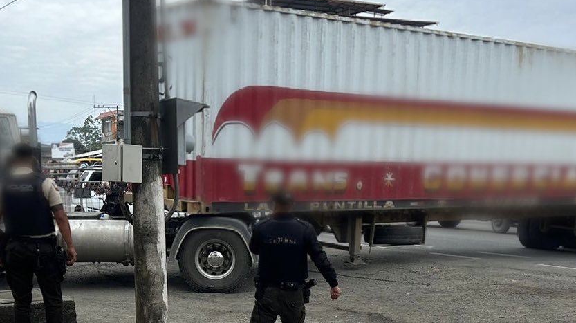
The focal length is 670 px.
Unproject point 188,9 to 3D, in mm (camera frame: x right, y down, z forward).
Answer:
(-1284, -1962, 8731)

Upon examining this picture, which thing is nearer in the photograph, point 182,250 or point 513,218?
point 182,250

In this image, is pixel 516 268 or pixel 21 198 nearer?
pixel 21 198

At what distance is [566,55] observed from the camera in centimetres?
1324

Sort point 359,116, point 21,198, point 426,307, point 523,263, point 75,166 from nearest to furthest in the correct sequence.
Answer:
point 21,198 < point 426,307 < point 359,116 < point 523,263 < point 75,166

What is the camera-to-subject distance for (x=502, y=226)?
1969 cm

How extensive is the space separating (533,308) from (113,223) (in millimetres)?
5962

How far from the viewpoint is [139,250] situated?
5596mm

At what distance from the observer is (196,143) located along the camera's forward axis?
9.56 metres

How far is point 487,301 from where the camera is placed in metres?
9.15

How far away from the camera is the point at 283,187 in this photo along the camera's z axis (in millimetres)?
10088

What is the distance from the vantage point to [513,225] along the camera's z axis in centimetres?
1723

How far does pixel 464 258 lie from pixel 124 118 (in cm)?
966

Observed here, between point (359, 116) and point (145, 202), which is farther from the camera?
point (359, 116)

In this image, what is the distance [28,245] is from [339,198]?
6063mm

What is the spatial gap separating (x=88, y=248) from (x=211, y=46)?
3.36 m

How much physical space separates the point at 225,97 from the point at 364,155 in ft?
8.51

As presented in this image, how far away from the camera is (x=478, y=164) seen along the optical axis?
1202cm

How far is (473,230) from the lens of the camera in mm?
21433

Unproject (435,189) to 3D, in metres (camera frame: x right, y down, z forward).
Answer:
(2.60, 0.49, 11.67)

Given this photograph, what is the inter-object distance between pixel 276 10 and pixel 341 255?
5385mm

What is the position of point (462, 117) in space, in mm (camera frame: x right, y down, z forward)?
(3071, -778, 11753)

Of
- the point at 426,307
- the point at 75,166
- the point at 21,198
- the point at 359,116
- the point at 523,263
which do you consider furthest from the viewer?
the point at 75,166
